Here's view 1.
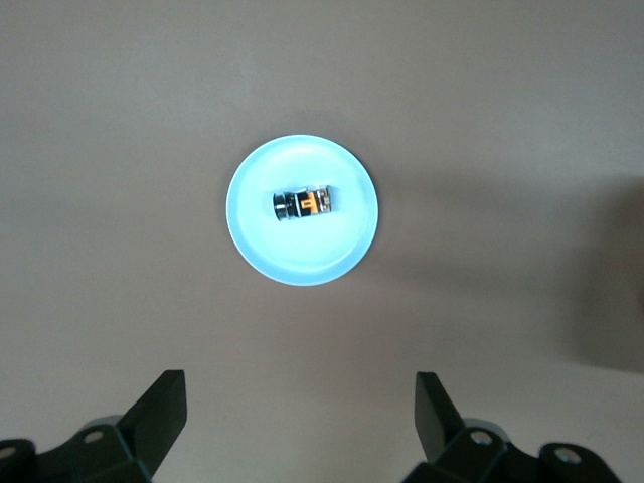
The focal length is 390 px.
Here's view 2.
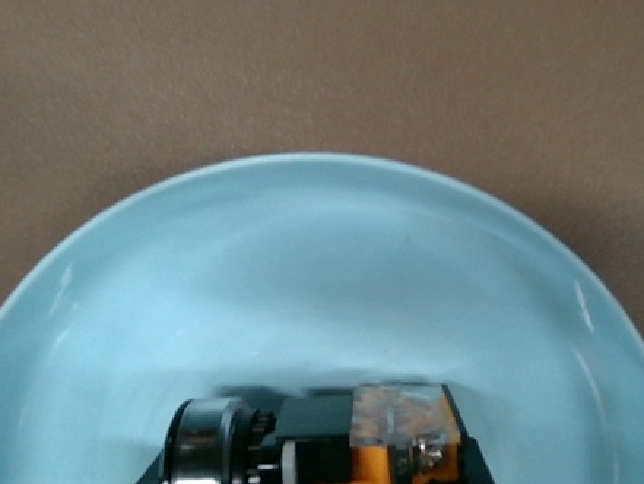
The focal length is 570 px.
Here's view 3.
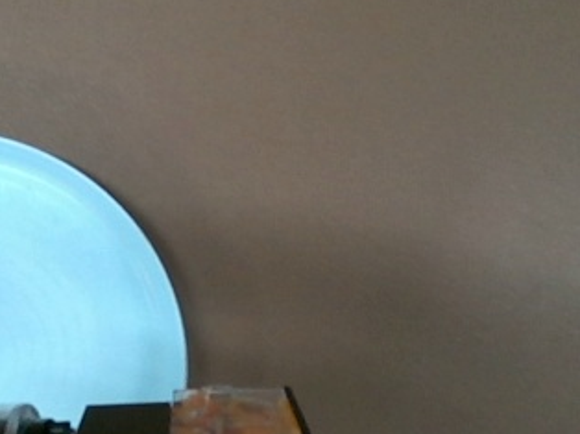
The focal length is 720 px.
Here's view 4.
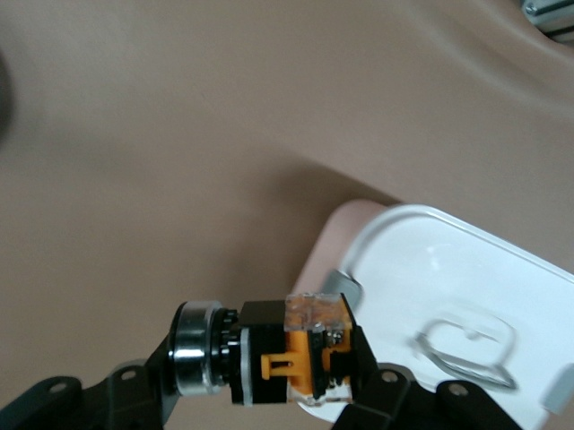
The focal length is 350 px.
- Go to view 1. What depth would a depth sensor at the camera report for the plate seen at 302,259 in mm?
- Around 507 mm.
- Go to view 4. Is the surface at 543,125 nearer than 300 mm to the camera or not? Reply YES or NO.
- NO
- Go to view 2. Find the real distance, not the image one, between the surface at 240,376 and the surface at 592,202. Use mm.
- Around 105 mm.
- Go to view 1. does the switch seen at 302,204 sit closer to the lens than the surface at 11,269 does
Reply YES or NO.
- YES
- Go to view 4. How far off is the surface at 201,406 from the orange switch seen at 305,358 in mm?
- That's roughly 456 mm.
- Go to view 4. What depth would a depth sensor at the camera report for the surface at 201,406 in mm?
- The depth is 497 mm.
